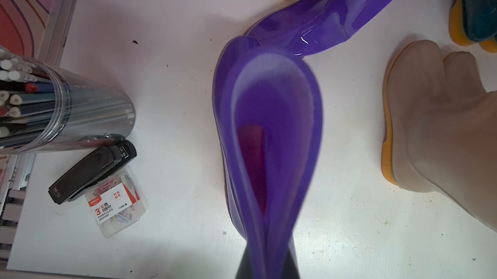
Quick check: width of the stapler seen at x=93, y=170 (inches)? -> 1.4 in.
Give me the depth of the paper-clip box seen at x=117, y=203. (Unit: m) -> 0.301 m.
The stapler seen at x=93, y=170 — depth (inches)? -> 11.2 in.
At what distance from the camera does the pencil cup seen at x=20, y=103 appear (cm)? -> 15.9 cm.
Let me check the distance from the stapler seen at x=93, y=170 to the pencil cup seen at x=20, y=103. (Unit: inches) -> 6.1 in.
